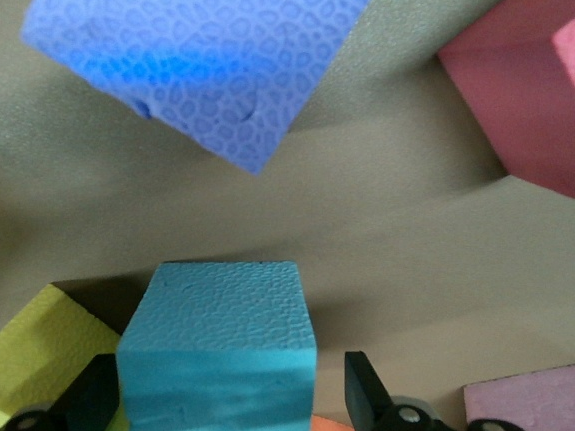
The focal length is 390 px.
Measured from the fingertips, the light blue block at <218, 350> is 5.6 cm away.
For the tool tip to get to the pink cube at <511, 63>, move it 7.9 cm to the right, 10.7 cm up and 5.0 cm back.
